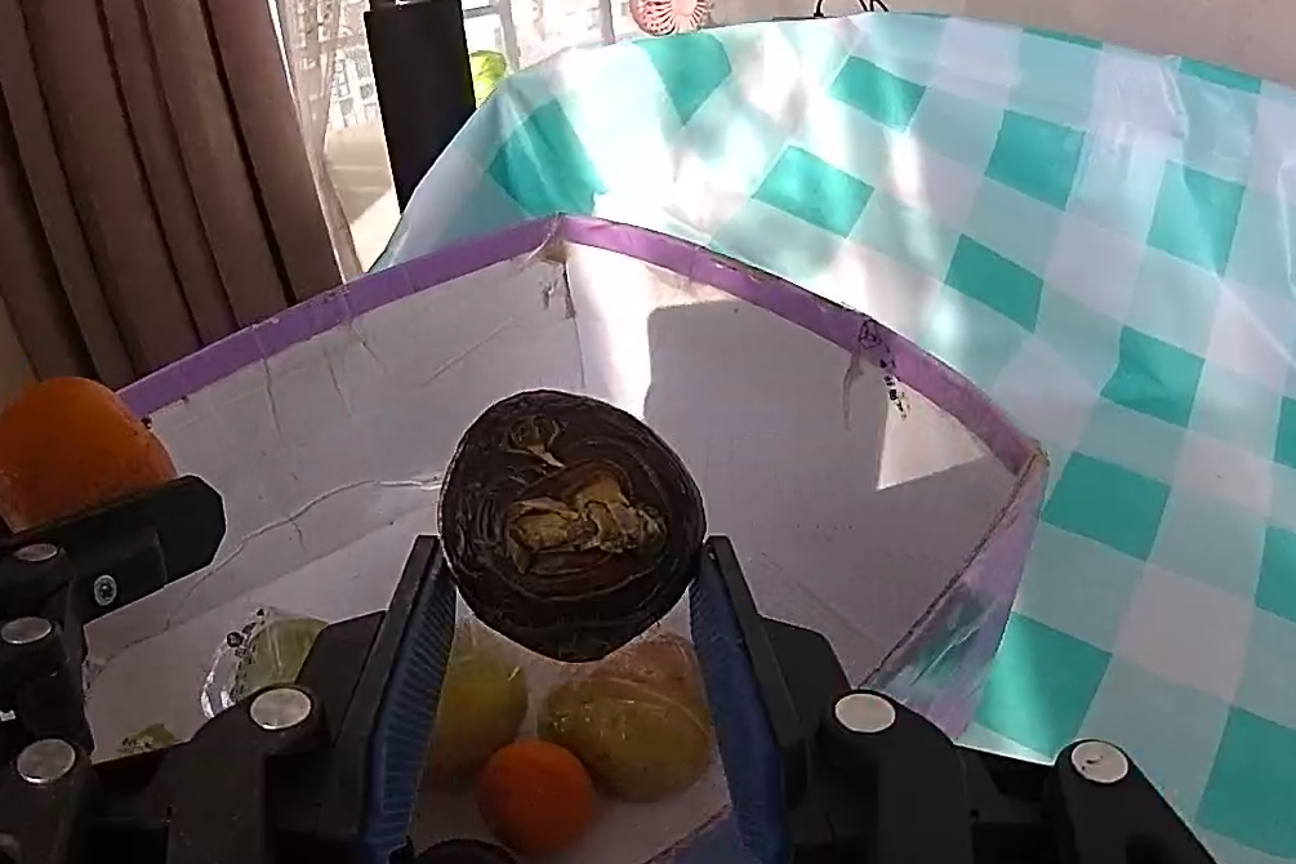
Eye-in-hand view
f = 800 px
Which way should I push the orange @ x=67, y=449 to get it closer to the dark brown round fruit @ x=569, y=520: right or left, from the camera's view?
Right.

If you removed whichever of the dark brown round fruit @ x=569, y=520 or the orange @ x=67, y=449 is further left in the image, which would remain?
The dark brown round fruit.

